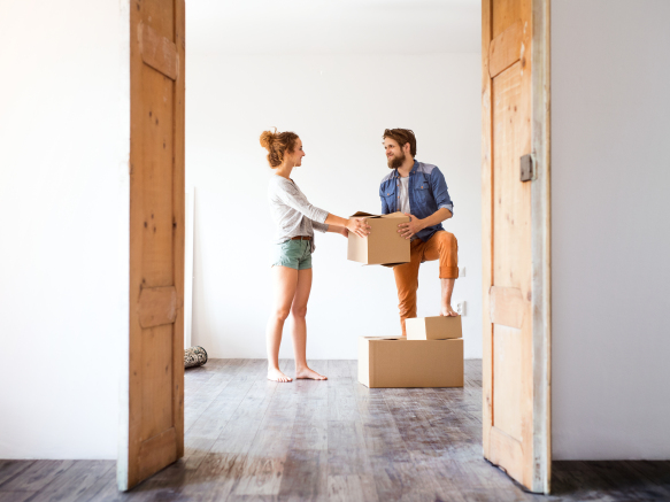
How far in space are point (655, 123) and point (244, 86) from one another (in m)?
3.52

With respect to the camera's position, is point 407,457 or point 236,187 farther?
point 236,187

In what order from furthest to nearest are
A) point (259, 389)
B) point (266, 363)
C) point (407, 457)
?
point (266, 363) > point (259, 389) > point (407, 457)

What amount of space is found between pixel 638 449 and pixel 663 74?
138cm

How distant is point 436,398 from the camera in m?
3.21

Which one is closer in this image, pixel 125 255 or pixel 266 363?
pixel 125 255

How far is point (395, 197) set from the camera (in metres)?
3.72

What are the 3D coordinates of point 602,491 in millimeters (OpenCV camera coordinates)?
(845, 758, 1787)

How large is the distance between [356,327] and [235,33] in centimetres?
256

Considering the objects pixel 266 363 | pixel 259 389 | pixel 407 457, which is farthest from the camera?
pixel 266 363

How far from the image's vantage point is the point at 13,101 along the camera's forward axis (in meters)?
2.09

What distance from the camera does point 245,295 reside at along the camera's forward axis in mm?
4798

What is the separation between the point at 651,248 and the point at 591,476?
834 millimetres

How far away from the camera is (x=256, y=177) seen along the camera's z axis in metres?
4.84

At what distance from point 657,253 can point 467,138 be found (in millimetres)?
2915

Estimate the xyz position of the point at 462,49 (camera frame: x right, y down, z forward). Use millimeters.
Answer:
(1067, -1683, 4741)

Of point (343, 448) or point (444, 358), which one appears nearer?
point (343, 448)

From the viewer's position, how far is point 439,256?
11.5 ft

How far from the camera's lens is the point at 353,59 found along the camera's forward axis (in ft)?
15.8

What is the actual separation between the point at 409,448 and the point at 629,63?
167 centimetres

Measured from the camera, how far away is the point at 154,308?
1.94 meters

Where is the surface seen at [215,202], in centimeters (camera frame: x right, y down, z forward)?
(-102, -41, 481)

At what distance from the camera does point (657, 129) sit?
2071 mm
